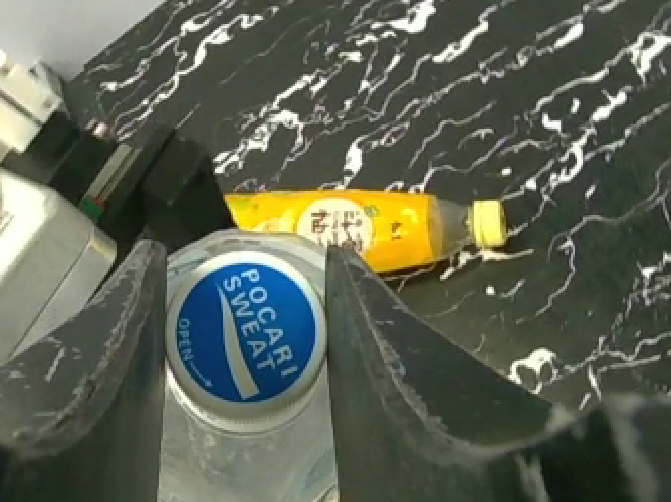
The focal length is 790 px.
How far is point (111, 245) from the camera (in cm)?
18.3
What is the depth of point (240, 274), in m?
0.122
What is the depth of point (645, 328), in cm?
47.3
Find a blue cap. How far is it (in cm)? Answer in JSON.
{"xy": [244, 318], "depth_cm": 11.9}
